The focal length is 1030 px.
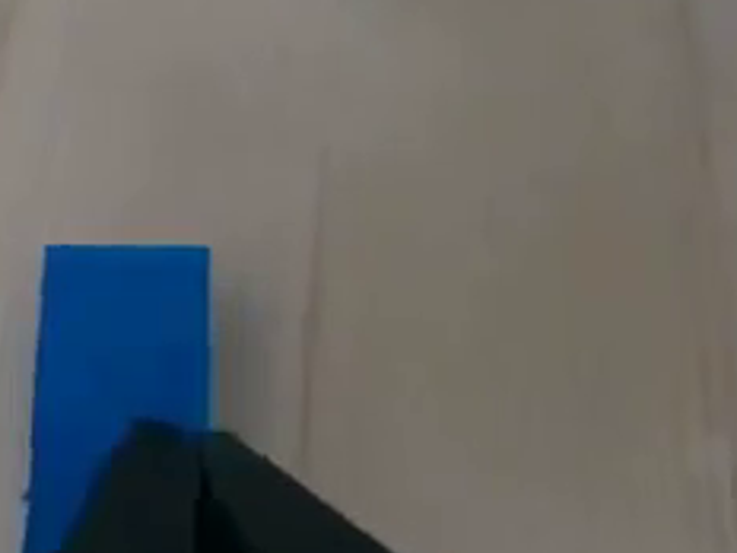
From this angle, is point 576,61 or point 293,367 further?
point 576,61

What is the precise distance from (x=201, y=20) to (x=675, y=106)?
0.056 metres

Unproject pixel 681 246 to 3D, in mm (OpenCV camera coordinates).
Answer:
(32, -3, 119)

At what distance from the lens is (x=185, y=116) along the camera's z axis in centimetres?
12.3

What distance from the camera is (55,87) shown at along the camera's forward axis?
124 mm

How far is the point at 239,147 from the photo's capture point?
0.121 meters

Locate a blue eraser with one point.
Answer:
(128, 357)

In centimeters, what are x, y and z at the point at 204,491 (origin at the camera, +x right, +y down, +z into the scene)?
(-1.5, 1.9, 9.1)

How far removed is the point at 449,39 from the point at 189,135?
0.034 metres

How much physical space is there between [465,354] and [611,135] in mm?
33

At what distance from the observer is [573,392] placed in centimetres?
11.0

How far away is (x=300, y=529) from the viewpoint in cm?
8.1

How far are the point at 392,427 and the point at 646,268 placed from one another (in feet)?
0.106

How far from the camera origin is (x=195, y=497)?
86 millimetres

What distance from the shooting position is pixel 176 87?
125 mm

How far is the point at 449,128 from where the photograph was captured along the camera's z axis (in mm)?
125
